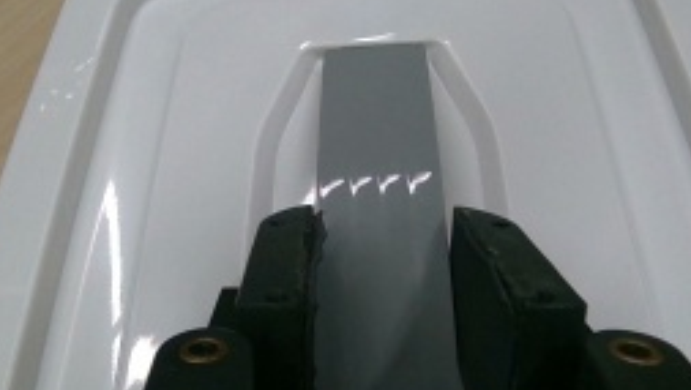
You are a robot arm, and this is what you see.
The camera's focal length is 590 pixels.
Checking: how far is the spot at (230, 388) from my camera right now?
2.5 in
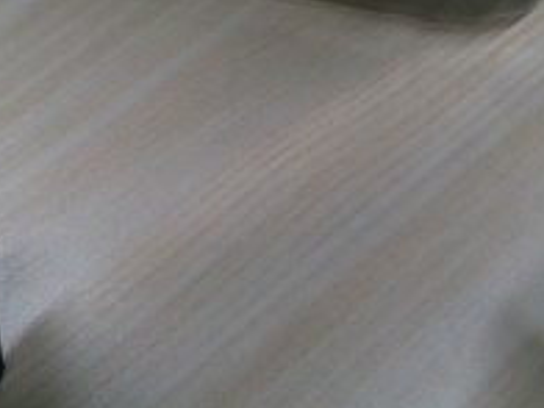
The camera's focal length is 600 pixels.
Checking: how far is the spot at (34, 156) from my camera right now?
4.5 in
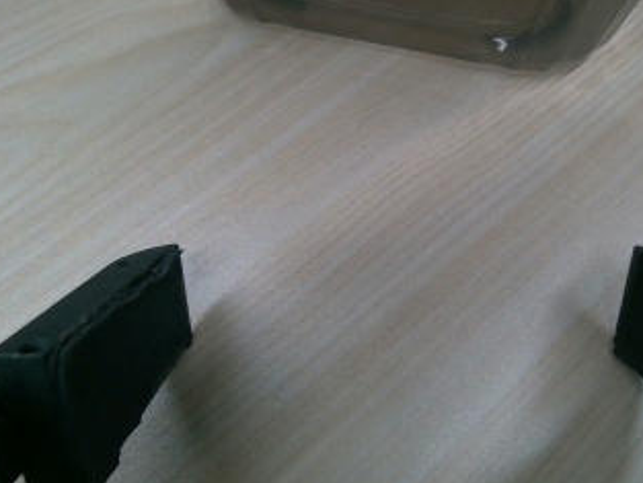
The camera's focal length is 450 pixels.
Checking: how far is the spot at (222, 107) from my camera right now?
5.1 in
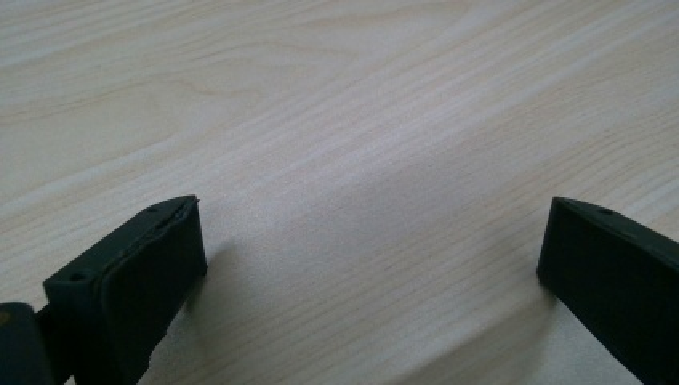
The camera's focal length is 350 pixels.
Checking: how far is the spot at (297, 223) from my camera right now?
4.1 in
